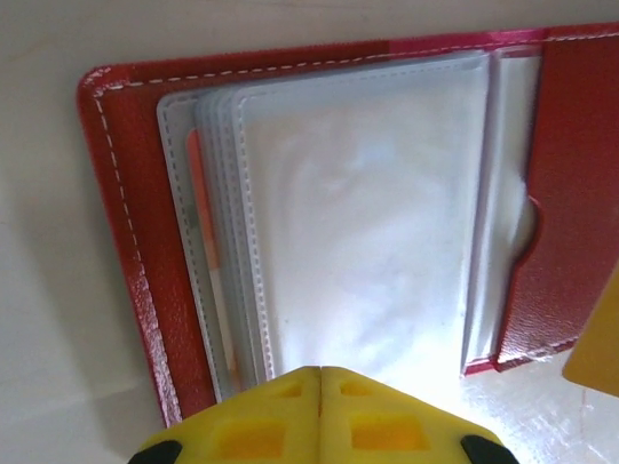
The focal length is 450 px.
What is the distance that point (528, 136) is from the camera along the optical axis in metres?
0.112

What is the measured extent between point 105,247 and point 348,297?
0.162 feet

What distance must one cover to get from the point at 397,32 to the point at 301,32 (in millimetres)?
22

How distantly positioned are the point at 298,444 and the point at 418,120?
0.202ft

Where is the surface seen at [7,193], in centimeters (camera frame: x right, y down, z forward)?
(-5.0, -0.6, 7.4)

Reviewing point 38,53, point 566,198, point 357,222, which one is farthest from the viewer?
point 566,198

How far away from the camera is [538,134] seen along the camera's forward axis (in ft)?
0.367

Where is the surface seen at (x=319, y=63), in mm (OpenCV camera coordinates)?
(2, -32, 85)

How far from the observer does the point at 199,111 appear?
0.241 feet

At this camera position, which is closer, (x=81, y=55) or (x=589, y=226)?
(x=81, y=55)

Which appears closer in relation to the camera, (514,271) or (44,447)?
(44,447)

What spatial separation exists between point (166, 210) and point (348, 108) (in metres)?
0.037

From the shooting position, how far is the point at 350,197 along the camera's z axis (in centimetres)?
8.8

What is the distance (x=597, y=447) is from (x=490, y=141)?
0.677 ft

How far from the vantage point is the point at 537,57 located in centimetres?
10.4

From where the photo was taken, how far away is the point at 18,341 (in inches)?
3.29

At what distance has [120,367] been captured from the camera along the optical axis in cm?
9.5

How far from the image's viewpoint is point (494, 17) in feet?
0.331

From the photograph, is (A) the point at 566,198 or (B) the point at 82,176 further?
(A) the point at 566,198

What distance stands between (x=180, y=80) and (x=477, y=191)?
71mm

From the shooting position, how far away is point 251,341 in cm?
9.2

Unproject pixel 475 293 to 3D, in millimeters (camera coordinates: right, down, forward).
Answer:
(46, 17, 124)

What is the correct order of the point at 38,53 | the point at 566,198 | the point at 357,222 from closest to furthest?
1. the point at 38,53
2. the point at 357,222
3. the point at 566,198
